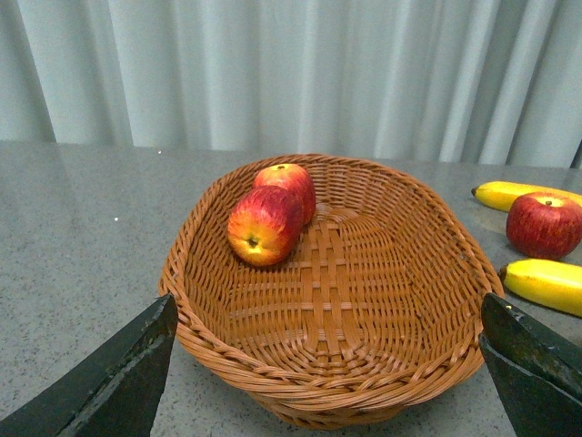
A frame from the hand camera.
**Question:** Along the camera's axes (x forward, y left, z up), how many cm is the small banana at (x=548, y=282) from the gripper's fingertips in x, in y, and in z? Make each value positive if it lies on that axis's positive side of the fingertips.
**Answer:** 21.2, -21.6, -3.0

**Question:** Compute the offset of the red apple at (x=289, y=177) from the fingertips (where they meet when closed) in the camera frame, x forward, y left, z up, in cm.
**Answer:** 26.6, 1.0, 6.9

